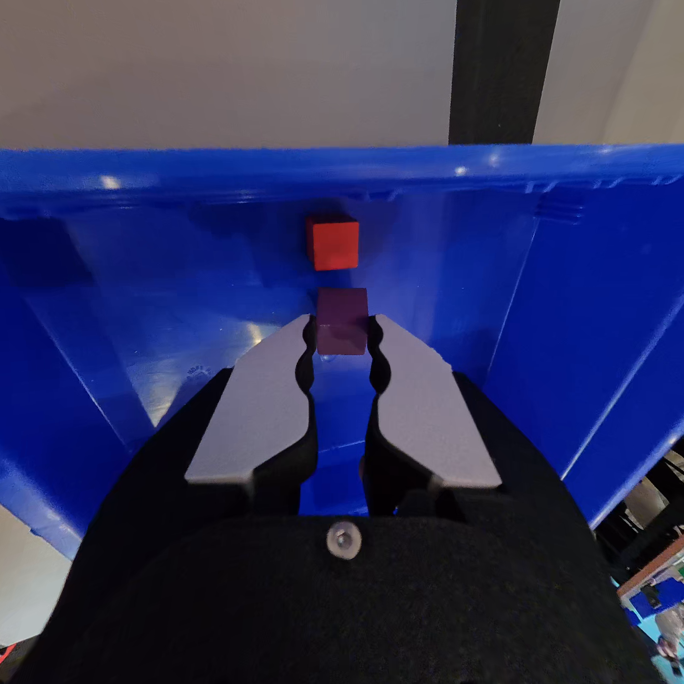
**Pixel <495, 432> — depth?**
73 mm

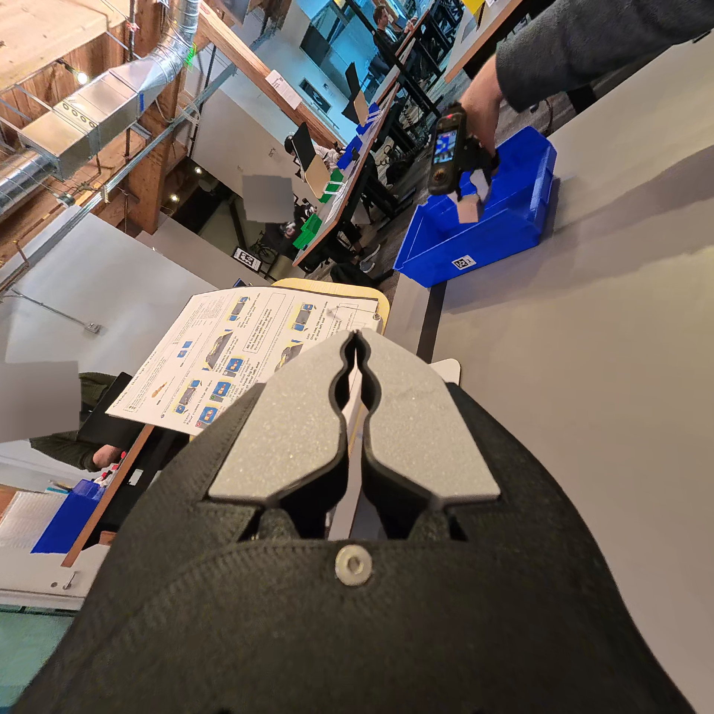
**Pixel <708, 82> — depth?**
417 mm

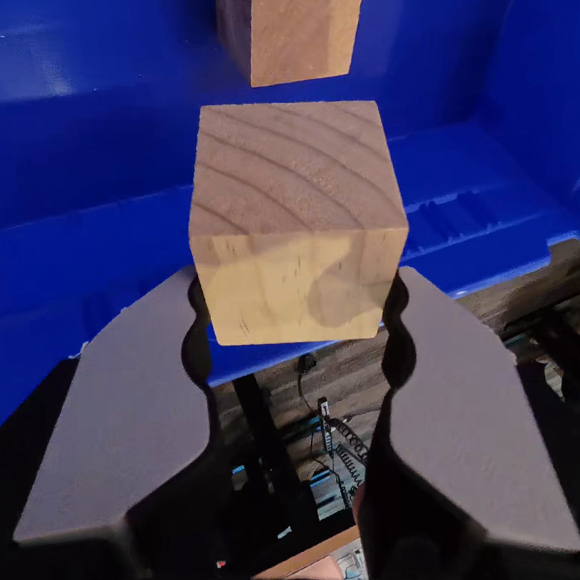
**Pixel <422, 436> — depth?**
73 mm

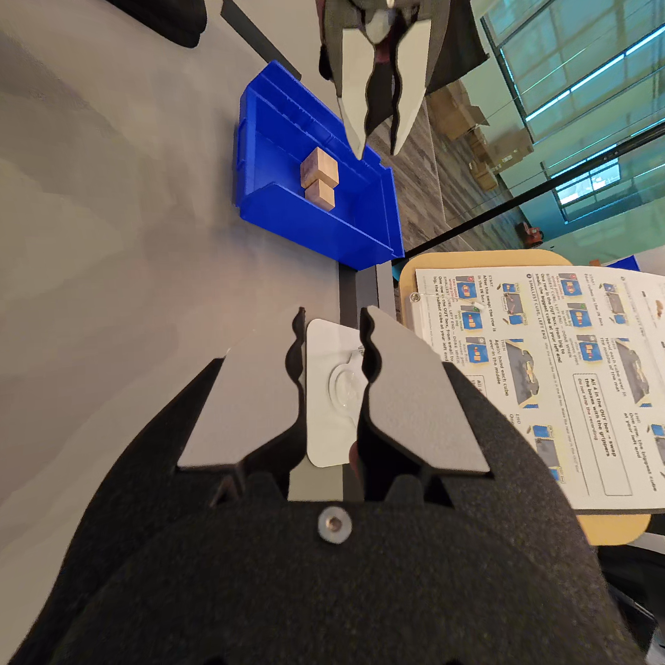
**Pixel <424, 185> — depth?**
3027 mm

